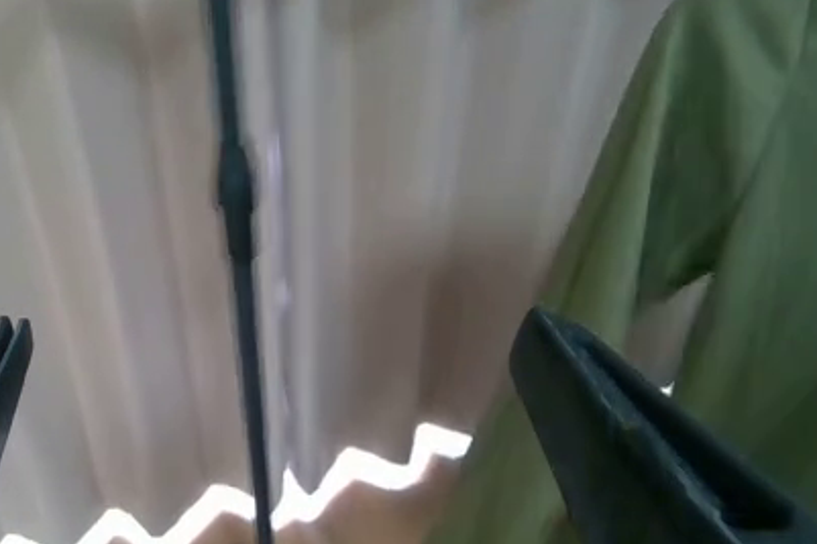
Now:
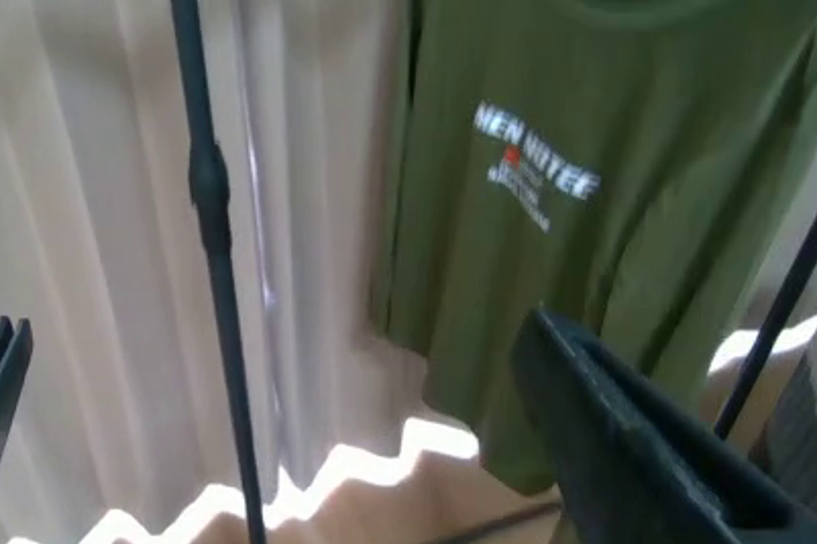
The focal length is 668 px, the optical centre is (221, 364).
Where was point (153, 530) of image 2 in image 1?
[153, 531]
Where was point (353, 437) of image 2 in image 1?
[363, 440]
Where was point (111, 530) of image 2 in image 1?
[108, 529]
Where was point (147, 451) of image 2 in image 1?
[149, 450]
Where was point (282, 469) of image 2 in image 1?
[288, 471]
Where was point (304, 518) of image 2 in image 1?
[307, 520]
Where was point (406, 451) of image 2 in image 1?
[417, 455]
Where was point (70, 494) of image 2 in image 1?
[67, 492]
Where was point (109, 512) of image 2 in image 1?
[107, 511]
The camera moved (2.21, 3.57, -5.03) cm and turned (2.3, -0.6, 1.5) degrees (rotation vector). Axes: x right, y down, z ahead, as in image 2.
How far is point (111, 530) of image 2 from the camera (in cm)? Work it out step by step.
In image 1: (108, 529)
Lens distortion: small
With the camera's turn undone = (108, 529) rotated by (-2.3, 0.6, -1.5) degrees = (119, 560)
Shift in y = 560 − 530 = 30 px
Pixels from centre = 560 − 364 = 196 px
Depth = (focal length × move down − pixels from centre × move ahead) / shift = (668 × 3.57 − 196 × (-5.03)) / 30 = (2384.76 − (-985.88)) / 30 = 3370.64 / 30 = 112.4 cm
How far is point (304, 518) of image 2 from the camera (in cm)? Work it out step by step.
In image 1: (307, 520)
Lens distortion: small
With the camera's turn undone = (307, 520) rotated by (-2.3, 0.6, -1.5) degrees = (319, 546)
Shift in y = 546 − 518 = 28 px
Pixels from centre = 546 − 364 = 182 px
Depth = (focal length × move down − pixels from centre × move ahead) / shift = (668 × 3.57 − 182 × (-5.03)) / 28 = (2384.76 − (-915.46)) / 28 = 3300.22 / 28 = 117.9 cm
